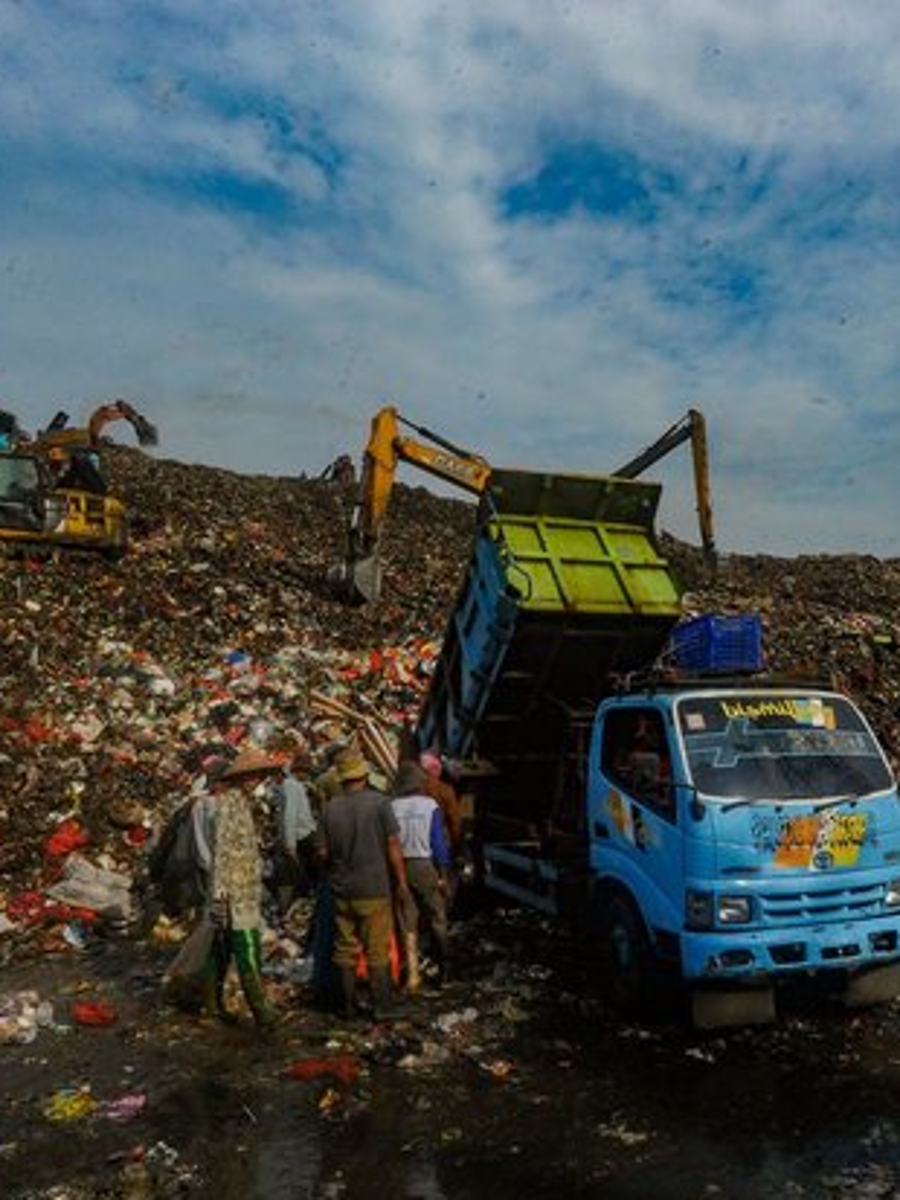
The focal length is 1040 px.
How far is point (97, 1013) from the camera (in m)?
6.512
